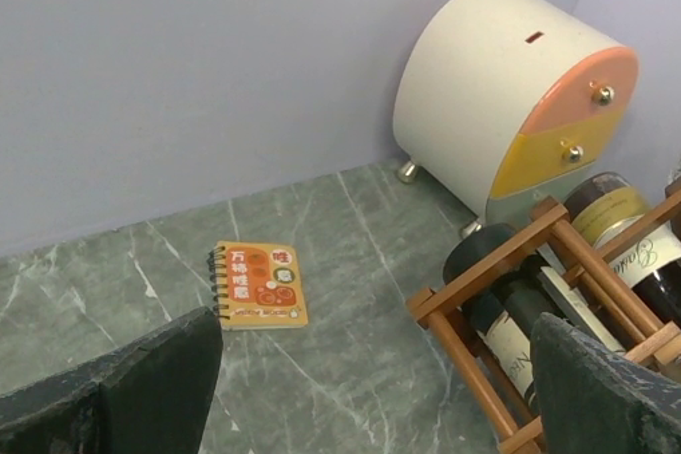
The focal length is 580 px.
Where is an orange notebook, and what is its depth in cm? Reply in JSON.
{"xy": [254, 269], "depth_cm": 56.6}
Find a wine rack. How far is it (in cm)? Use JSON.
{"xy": [664, 351], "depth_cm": 32.1}
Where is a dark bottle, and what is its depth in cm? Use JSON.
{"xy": [656, 267], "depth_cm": 47.3}
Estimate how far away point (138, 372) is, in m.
0.101
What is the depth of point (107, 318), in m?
0.495
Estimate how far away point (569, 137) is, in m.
0.627
